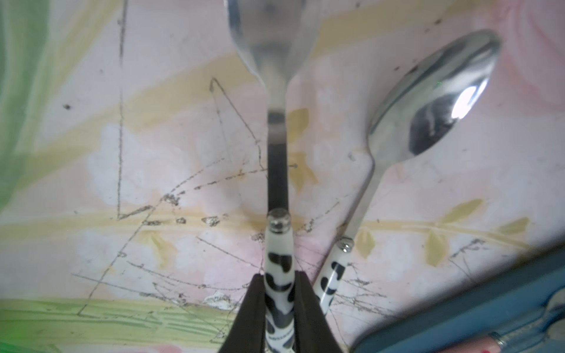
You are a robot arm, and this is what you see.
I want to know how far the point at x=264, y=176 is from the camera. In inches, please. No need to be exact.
4 in

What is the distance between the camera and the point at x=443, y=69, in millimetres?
67 mm

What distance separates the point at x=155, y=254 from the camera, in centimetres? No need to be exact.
11 cm

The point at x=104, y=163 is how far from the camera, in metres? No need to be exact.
0.09 m

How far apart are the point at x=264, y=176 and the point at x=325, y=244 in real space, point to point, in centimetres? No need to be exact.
5 cm

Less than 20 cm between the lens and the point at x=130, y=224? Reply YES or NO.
YES

